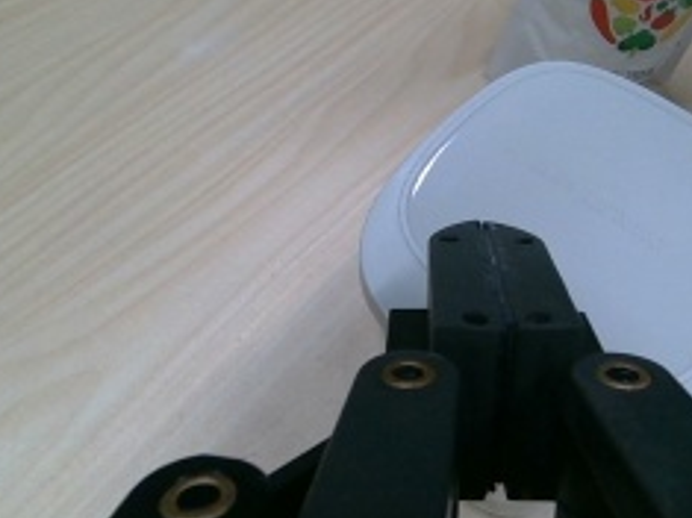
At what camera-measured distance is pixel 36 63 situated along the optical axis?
31.2 cm

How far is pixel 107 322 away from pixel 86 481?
0.184 ft

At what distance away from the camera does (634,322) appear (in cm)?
9.9

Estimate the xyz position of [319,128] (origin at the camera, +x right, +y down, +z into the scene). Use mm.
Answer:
(-11, -58, 291)

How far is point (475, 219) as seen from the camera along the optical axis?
0.385 ft

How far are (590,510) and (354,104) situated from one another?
249mm

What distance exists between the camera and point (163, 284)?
25.1cm

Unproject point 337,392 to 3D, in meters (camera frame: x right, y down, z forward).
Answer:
(-0.002, 0.047, 0.226)

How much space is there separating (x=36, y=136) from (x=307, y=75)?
0.118 m

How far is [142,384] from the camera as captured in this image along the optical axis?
0.230m

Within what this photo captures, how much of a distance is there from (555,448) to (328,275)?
6.88 inches

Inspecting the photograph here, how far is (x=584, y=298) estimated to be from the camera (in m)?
0.104

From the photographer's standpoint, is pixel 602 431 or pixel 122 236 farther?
pixel 122 236

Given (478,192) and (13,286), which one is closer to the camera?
(478,192)

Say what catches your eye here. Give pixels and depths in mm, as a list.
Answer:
- lid (596, 204): 115 mm

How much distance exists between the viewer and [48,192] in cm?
27.4

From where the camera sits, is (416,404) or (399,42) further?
(399,42)

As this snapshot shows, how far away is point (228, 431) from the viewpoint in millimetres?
220
